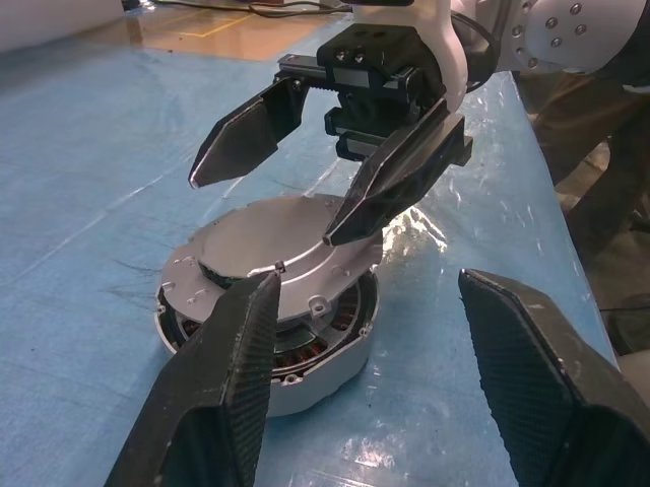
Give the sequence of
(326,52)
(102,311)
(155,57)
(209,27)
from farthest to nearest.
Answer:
(209,27) > (155,57) > (102,311) > (326,52)

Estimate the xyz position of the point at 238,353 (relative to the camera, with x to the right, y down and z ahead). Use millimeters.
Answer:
(-15, 19, 70)

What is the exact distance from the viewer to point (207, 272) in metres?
0.151

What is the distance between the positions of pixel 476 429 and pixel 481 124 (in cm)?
33.2

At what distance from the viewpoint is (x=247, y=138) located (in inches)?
6.84

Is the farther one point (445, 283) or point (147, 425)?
point (445, 283)

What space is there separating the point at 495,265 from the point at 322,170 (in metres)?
0.149

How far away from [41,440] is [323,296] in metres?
0.121

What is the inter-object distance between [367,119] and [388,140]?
0.040m

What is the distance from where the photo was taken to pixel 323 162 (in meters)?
0.326

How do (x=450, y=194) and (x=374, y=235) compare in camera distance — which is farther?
(x=450, y=194)

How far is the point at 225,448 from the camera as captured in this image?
64mm

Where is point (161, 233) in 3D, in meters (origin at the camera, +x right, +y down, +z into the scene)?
(-0.103, -0.008, 0.250)

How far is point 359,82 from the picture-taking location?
0.166 metres

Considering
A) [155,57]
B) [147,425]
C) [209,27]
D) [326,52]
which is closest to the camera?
[147,425]

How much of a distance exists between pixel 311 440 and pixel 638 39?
0.252m

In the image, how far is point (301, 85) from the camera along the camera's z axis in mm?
183

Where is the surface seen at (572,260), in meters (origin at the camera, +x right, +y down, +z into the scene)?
(0.151, 0.008, 0.242)

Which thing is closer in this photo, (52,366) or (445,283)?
(52,366)

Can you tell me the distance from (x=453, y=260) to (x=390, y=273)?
4.0cm

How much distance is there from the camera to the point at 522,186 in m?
0.308

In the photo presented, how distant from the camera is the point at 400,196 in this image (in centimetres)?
14.1

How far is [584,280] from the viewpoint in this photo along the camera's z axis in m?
0.230
